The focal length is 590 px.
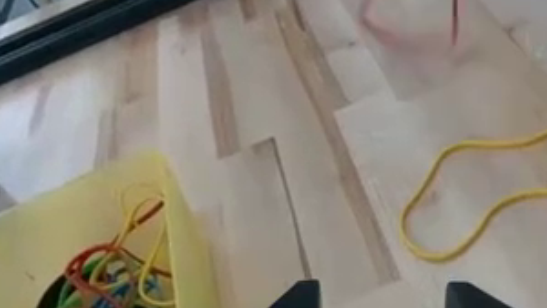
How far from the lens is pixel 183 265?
0.906 ft

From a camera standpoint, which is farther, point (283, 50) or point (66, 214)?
point (283, 50)

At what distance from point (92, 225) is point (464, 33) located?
0.28 metres

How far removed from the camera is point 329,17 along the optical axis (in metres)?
0.51

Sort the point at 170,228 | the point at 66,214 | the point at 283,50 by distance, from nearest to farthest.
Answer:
1. the point at 170,228
2. the point at 66,214
3. the point at 283,50

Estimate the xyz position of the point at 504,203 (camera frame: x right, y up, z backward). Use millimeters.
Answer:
(120, -25, -297)

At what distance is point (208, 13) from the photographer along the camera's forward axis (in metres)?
0.61

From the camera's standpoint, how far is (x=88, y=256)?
341mm

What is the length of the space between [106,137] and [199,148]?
0.10m

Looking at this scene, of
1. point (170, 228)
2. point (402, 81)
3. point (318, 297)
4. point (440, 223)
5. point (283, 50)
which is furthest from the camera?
point (283, 50)

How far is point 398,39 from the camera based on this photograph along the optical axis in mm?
446

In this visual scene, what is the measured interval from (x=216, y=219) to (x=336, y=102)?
0.389ft

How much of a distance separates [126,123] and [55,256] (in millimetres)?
168

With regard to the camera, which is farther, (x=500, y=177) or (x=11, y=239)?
(x=11, y=239)

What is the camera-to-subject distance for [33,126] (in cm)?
56.4

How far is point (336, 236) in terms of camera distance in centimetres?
32.5

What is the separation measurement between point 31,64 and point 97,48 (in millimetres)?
79

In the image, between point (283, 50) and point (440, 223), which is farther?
point (283, 50)

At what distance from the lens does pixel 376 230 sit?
0.32 m

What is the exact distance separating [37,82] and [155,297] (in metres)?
0.40

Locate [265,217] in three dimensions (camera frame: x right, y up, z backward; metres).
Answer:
(-0.004, -0.039, -0.358)

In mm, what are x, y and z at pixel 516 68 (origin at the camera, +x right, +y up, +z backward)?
(157, 55, -371)

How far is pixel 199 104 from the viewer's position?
0.48m
